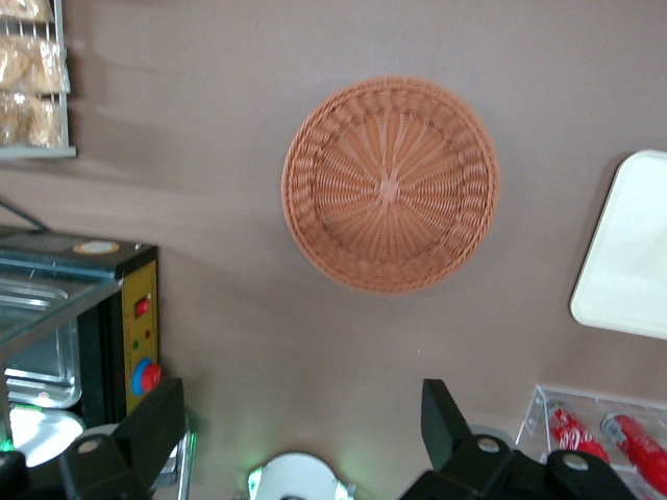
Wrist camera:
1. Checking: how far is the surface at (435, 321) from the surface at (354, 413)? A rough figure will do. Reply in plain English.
Close to 22 centimetres.
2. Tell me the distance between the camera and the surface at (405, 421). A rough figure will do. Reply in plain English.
Somewhere near 71 centimetres.
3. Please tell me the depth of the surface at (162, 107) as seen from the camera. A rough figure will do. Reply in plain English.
Approximately 59 centimetres.
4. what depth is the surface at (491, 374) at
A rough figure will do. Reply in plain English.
67 centimetres, roughly.
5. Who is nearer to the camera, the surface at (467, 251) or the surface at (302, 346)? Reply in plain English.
That's the surface at (467, 251).
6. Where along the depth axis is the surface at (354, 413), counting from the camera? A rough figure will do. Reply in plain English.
71 centimetres, roughly.
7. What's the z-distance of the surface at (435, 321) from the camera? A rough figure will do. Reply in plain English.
Depth: 65 centimetres.
